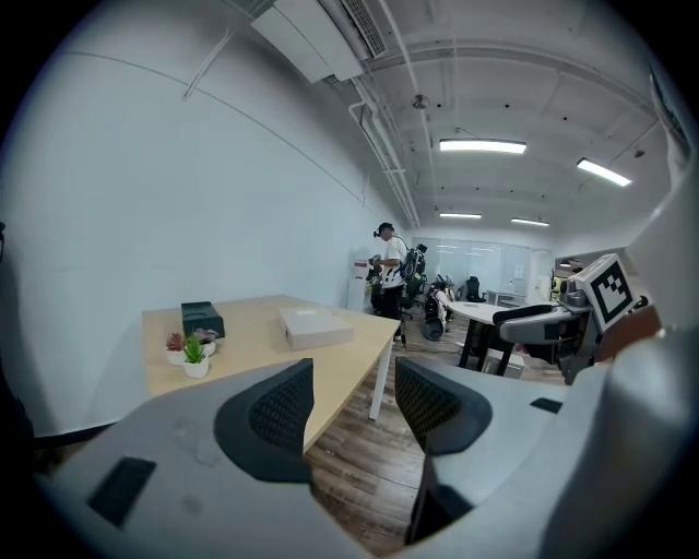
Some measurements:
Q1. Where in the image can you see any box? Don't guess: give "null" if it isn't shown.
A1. column 316, row 326

